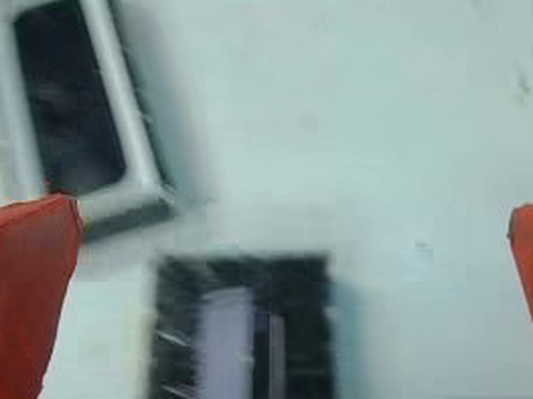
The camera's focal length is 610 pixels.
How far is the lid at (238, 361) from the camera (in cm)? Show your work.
Physical span ≈ 5.1 cm
Endpoints: (148, 361), (333, 361)
Span in the image = 333 - 148 = 185 px
Distance from the camera = focal length · physical span / span in the image = 610 · 5.1 / 185 = 16.8 cm
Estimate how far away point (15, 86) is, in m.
0.202
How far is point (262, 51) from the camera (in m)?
0.234
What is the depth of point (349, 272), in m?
0.204
